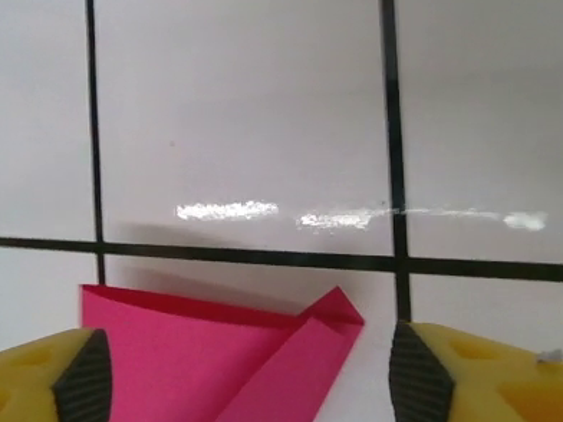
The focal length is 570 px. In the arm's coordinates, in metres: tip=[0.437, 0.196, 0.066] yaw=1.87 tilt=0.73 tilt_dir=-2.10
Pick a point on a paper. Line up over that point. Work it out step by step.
Paper: pixel (220, 385)
Going straight down, the gripper lands at: (368, 291)
Offset right in the image: about -0.037 m
Offset up in the image: about -0.025 m
Image right, in the arm's axes = (cos(yaw), sin(yaw)) = (cos(1.87), sin(1.87)) = (-0.295, 0.956)
Image up, in the arm's axes = (-sin(yaw), cos(yaw)) = (-0.956, -0.295)
Move = offset right * image right + offset up * image up = -0.037 * (-0.295, 0.956) + (-0.025) * (-0.956, -0.295) = (0.035, -0.028) m
Target = tip + move = (0.437, 0.196) + (0.035, -0.028) = (0.472, 0.168) m
Length of the move = sqrt(0.035^2 + (-0.028)^2) = 0.045 m
Lined up already (within 0.02 m)? 0.045 >= 0.02, so no
